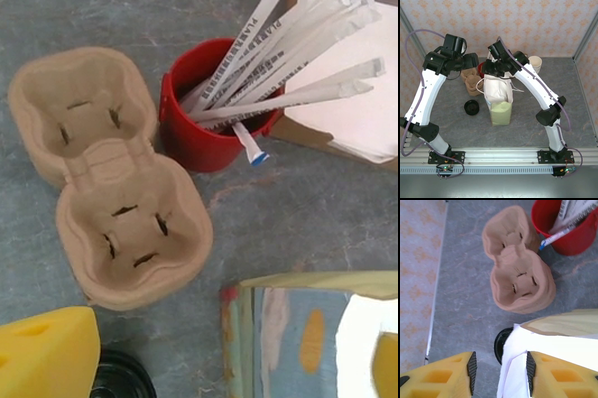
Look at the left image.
Operator: how far is the brown pulp cup carrier at <109, 192> away from the gripper tips
In centimetres, please. Round it. Reply in plain English.
Robot: My estimate: 27 cm.
